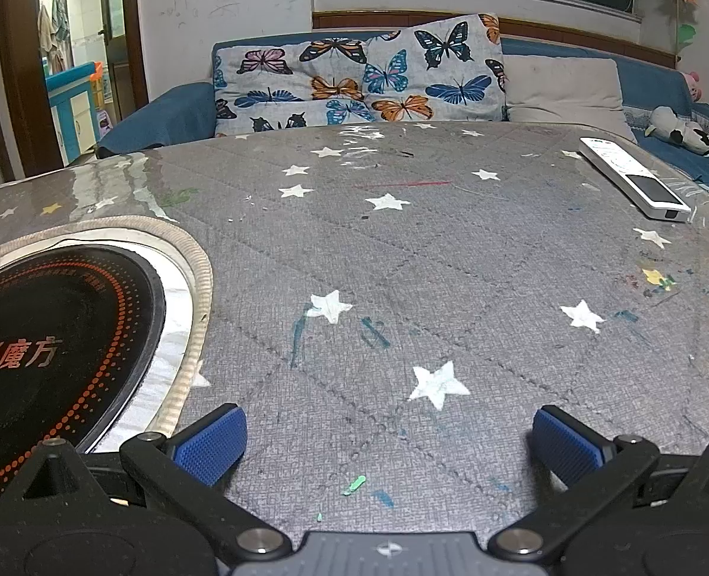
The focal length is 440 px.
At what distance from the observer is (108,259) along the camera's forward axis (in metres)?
0.273

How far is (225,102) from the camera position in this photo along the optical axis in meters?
1.544

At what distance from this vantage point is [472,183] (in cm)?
33.2

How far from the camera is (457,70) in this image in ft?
5.104

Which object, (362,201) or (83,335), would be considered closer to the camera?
(83,335)

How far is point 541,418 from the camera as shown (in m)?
0.129

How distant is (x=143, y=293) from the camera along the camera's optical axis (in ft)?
0.781

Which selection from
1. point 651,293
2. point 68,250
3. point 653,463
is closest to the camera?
point 653,463

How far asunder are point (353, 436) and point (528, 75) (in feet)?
6.151

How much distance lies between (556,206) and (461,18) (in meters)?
1.599

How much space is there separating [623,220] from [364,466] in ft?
0.876

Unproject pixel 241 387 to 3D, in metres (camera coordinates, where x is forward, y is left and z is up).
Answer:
(0.173, 0.046, -0.040)

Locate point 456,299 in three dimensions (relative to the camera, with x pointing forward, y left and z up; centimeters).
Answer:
(21.2, -5.0, -0.6)

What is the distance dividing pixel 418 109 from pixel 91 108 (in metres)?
2.672

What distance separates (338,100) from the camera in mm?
1593

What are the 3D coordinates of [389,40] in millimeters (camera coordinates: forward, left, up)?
(1526, -119, 970)

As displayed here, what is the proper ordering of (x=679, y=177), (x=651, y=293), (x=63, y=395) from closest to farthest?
(x=63, y=395), (x=651, y=293), (x=679, y=177)

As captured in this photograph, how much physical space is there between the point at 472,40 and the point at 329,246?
1.657 metres

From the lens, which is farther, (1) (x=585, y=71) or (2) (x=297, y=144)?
(1) (x=585, y=71)

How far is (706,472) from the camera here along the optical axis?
0.190ft

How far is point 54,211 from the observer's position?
348mm

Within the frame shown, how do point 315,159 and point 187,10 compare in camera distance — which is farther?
point 187,10

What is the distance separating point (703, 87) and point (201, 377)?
276.4 centimetres
